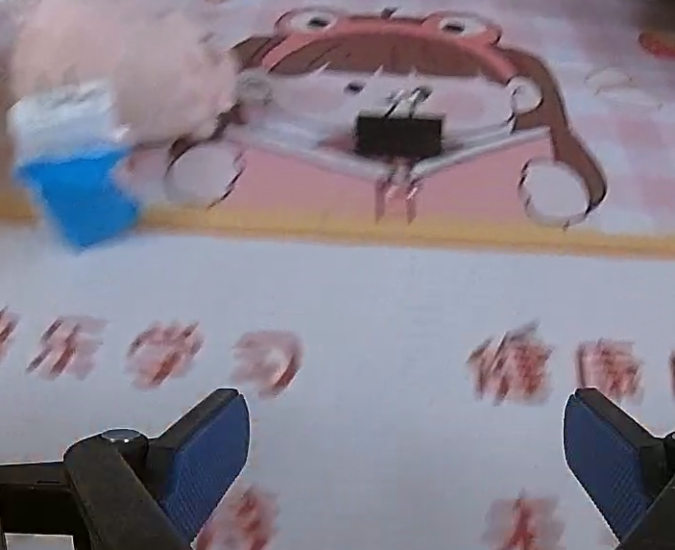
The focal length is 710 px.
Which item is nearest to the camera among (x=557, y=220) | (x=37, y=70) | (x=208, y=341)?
(x=208, y=341)

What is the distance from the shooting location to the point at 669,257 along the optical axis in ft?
0.945

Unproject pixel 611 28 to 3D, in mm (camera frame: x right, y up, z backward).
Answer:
(187, 169, -447)

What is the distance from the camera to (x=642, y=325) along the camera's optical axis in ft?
0.853

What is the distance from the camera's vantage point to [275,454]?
223 mm

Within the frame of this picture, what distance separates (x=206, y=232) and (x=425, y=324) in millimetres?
99

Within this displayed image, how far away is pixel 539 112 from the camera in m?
0.365

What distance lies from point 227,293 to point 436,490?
0.109 m

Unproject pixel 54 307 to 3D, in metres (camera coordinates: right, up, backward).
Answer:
(-0.110, -0.013, -0.263)

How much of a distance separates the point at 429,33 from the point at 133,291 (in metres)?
0.259

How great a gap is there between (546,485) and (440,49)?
0.923 ft

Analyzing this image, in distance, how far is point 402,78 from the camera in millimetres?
385

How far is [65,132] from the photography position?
10.60 inches

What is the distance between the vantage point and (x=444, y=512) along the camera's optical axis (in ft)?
0.686

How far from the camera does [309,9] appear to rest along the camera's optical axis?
0.447 meters

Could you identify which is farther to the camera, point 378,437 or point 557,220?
point 557,220

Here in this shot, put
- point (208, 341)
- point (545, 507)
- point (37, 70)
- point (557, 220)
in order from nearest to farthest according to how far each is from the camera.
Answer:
1. point (545, 507)
2. point (208, 341)
3. point (37, 70)
4. point (557, 220)

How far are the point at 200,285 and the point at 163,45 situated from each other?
0.363 ft

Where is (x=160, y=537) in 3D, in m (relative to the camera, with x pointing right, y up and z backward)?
(-0.019, -0.028, -0.071)

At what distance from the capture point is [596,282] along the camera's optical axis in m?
0.278

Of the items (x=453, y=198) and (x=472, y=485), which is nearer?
(x=472, y=485)

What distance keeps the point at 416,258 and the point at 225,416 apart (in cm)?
16.8

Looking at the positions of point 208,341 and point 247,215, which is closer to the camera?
point 208,341
